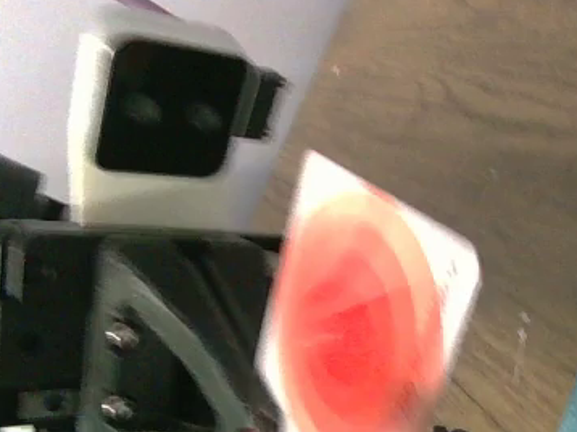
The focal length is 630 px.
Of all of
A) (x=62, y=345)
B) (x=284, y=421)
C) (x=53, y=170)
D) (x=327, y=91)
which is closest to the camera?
(x=284, y=421)

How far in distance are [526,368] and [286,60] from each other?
506 millimetres

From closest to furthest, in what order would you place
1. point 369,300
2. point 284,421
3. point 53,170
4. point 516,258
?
point 369,300 < point 284,421 < point 516,258 < point 53,170

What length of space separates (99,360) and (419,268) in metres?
0.118

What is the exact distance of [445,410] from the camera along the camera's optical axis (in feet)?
1.027

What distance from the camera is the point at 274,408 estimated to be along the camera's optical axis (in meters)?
0.133

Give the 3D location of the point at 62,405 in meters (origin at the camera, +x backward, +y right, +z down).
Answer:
(-0.198, -0.070, 0.059)

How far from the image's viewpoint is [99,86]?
0.572 feet

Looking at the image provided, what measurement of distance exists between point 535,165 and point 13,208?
0.244 meters

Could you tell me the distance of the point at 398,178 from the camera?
43.5 cm

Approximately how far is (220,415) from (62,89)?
0.572 metres

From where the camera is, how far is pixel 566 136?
30.5cm

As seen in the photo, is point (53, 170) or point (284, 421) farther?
point (53, 170)

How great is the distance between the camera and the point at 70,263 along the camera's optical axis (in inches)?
7.18

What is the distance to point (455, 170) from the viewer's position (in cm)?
37.9

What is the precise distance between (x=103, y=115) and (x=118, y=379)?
7.3 cm

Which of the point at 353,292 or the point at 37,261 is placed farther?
the point at 37,261

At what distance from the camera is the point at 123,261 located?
17.1 cm

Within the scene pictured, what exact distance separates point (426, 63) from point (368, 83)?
3.26 inches

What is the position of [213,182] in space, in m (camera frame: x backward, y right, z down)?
(-0.205, -0.024, -0.010)

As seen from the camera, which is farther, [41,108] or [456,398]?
[41,108]

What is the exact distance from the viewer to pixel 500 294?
308mm

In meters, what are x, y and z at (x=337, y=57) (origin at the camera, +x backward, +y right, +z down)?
(-0.618, 0.049, -0.155)
